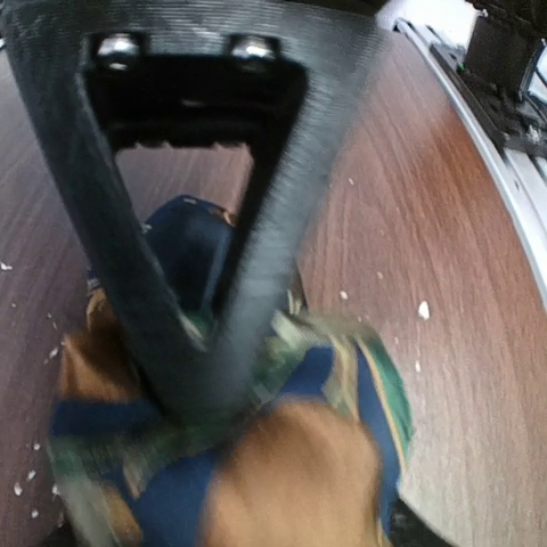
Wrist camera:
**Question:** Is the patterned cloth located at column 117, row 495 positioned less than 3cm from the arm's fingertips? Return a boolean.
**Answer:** false

